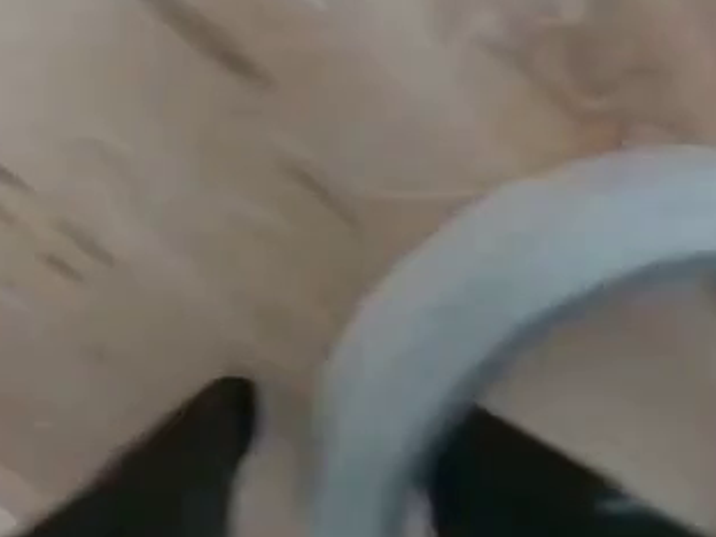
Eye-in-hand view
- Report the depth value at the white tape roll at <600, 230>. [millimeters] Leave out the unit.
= 77
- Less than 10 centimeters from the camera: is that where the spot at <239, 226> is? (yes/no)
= Yes.
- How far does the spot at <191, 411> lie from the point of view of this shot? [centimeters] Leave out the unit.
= 8.3
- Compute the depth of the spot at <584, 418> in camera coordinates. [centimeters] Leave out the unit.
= 9.2
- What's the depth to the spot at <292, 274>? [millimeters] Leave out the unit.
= 78
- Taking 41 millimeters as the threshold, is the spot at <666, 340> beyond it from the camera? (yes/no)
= Yes.
